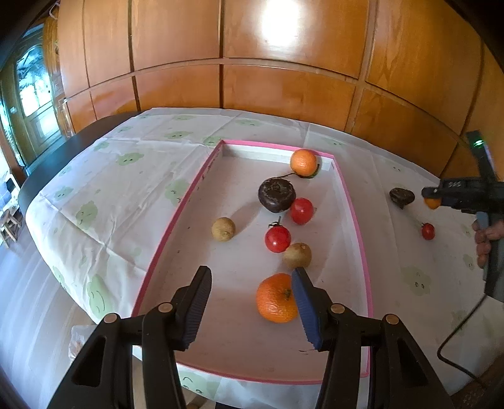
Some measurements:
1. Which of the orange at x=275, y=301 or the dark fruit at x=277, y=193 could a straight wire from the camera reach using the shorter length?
The orange
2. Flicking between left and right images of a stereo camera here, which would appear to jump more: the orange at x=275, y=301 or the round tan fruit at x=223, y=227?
The orange
